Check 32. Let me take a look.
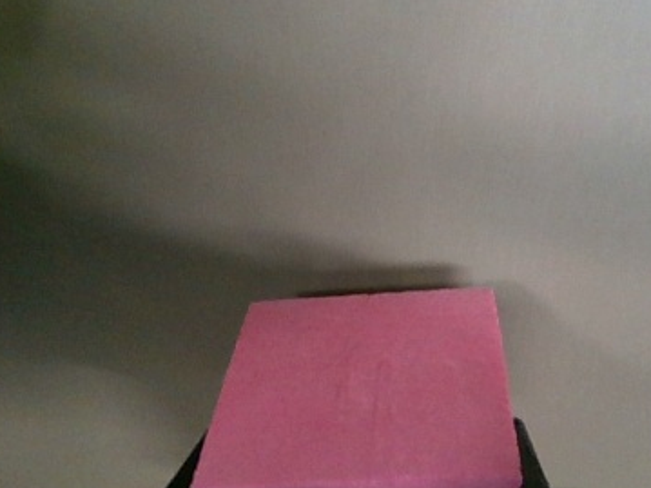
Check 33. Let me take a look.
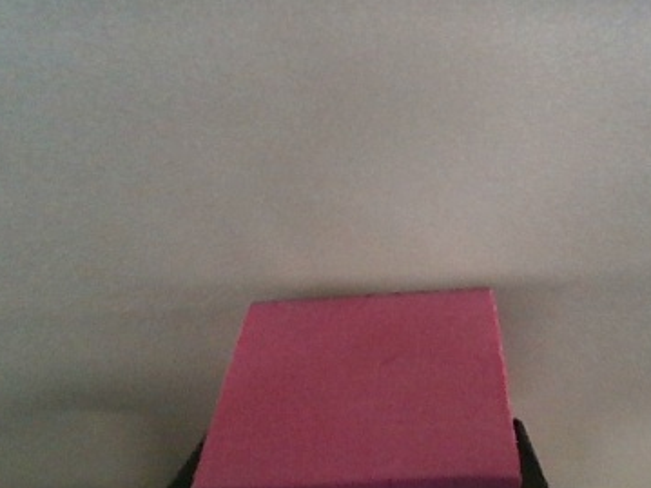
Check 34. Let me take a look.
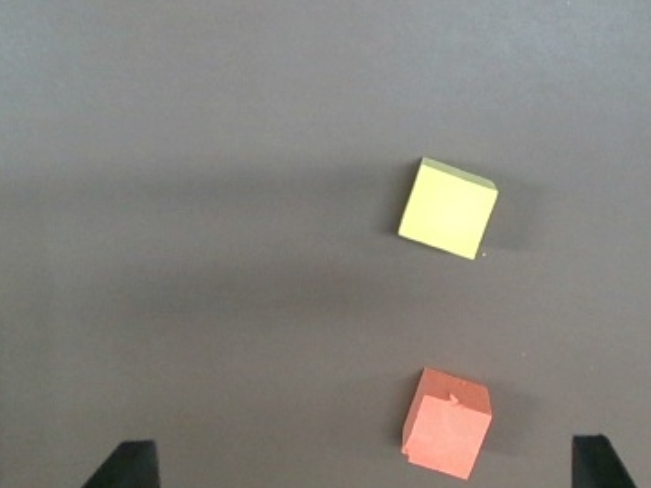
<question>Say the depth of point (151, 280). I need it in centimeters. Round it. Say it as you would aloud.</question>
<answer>Sixty-five centimetres.</answer>
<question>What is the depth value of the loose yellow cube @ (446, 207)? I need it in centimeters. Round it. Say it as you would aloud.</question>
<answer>Fifty-four centimetres.</answer>
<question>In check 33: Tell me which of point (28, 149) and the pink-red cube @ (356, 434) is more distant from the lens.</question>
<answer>Point (28, 149).</answer>
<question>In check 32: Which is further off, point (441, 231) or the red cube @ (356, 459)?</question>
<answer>Point (441, 231).</answer>
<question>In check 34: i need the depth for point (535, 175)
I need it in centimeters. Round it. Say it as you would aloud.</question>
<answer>Fifty-eight centimetres.</answer>
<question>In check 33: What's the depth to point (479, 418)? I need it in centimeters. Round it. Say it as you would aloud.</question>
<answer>Fourteen centimetres.</answer>
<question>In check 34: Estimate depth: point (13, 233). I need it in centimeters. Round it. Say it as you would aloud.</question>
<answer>Sixty-six centimetres.</answer>
